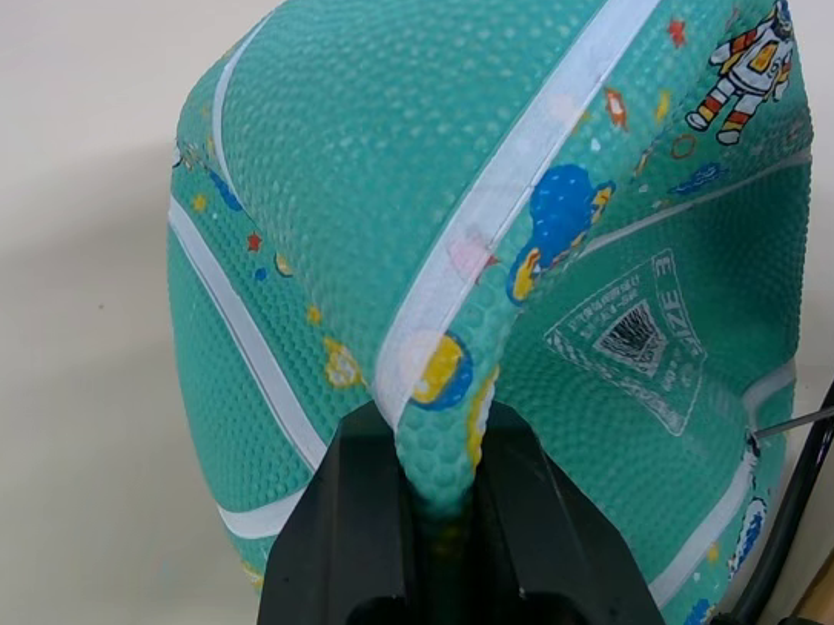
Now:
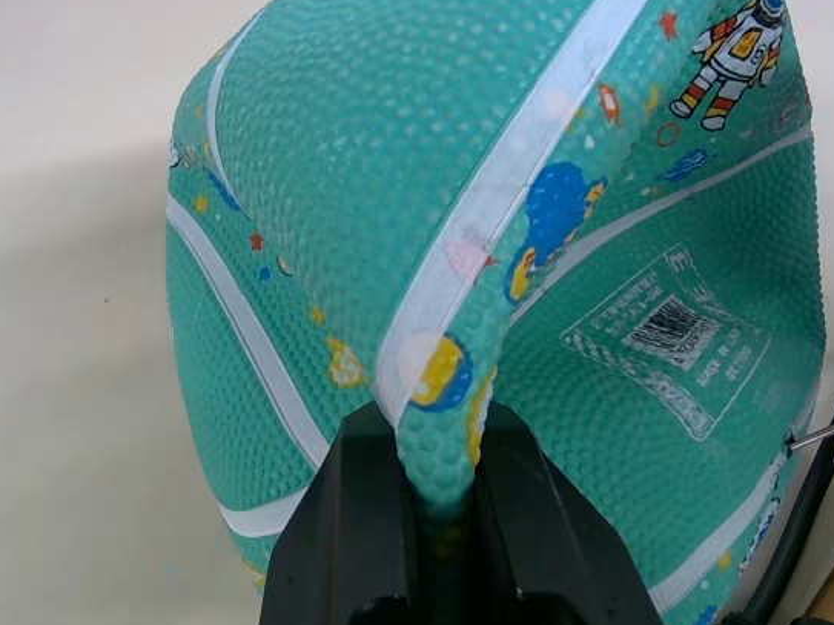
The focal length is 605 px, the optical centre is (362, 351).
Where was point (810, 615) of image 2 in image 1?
[796, 615]
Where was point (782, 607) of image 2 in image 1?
[769, 608]
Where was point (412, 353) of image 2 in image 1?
moved
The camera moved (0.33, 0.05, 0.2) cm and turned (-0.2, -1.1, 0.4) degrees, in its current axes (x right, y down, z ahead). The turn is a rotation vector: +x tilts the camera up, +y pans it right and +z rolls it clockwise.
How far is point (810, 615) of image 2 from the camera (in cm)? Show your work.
Same point in image 1: (796, 615)
Lens distortion: too large to triangulate
Depth ≈ 19.8 cm
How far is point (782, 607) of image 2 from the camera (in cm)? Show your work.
Same point in image 1: (769, 608)
Lens distortion: too large to triangulate
Depth ≈ 21.0 cm
